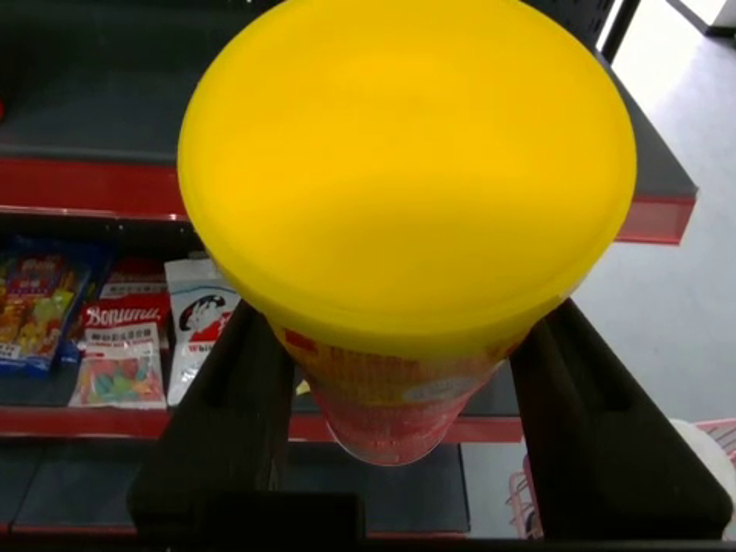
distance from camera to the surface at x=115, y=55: 49.7 centimetres
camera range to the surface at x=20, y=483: 100.7 centimetres
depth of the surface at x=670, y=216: 43.1 centimetres
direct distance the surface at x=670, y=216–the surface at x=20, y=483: 119.2 centimetres
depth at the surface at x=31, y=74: 46.1 centimetres
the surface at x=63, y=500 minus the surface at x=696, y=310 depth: -61.0 centimetres
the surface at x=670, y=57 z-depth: 261.2 centimetres
